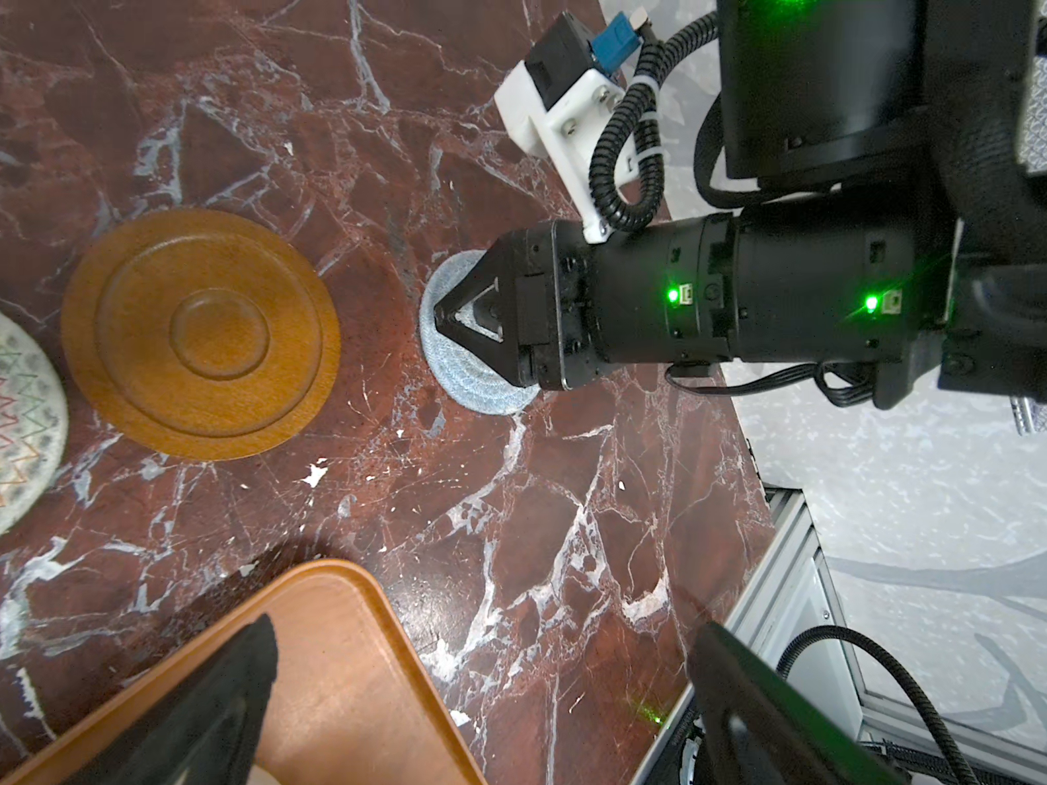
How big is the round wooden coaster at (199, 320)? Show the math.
True size ≈ 10.7 cm
Edges: (200, 210), (200, 459)
Size in pixels = 459 - 210 = 249 px
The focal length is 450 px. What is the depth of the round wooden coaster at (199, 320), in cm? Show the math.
Distance = focal length × true size / size in pixels = 450 × 10.7 / 249 = 19.3 cm
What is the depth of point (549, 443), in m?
0.326
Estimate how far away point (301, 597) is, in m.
0.220
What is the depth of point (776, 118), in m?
0.130
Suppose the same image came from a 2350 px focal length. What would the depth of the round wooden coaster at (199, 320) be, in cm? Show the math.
Distance = focal length × true size / size in pixels = 2350 × 10.7 / 249 = 101.0 cm
